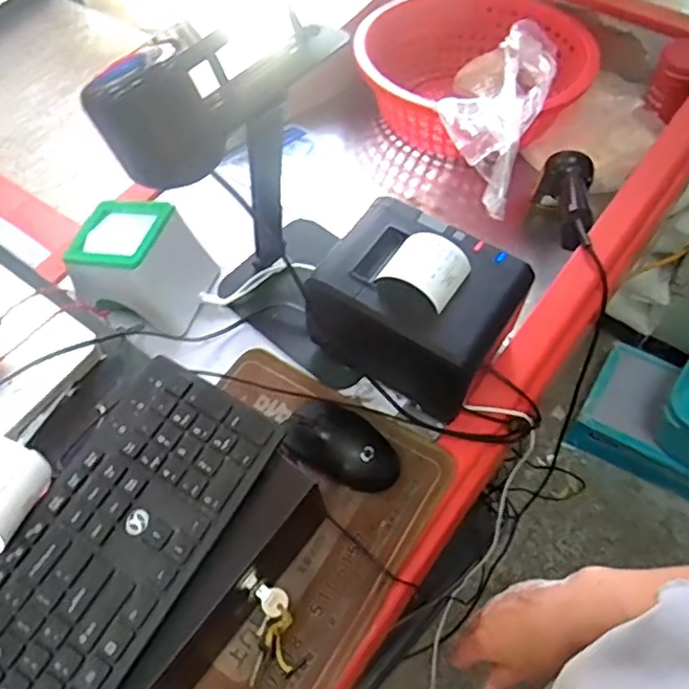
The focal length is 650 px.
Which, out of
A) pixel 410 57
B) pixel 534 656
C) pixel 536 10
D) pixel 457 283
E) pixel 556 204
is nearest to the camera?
pixel 534 656

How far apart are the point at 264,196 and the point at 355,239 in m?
0.098

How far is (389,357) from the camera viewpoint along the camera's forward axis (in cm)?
62.6

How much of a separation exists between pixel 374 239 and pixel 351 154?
1.342 ft

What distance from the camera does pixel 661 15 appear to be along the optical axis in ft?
2.575

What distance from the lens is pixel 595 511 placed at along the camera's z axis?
1339 mm

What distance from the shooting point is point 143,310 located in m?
0.666

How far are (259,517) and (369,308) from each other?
19.4 centimetres

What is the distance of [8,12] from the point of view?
2.407 metres

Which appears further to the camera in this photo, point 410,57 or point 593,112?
point 410,57

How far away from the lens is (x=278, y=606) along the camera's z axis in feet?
1.663

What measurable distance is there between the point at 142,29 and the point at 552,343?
2.045 m

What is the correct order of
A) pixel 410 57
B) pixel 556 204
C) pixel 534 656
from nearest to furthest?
1. pixel 534 656
2. pixel 556 204
3. pixel 410 57

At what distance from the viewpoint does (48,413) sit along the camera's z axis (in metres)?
0.535

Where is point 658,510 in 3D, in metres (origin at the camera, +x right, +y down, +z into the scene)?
(0.639, 0.338, 1.320)

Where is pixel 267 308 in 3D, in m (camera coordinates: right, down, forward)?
(-0.086, -0.040, 0.722)

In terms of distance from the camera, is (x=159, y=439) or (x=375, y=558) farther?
(x=375, y=558)

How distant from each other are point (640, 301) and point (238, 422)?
1002mm

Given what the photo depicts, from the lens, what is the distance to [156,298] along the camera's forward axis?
0.663 metres

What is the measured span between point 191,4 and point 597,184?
1.686 m

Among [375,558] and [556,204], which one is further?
[556,204]

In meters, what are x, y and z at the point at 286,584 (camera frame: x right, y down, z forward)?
(-0.050, 0.205, 0.553)

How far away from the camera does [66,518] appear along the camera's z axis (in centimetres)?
46.7
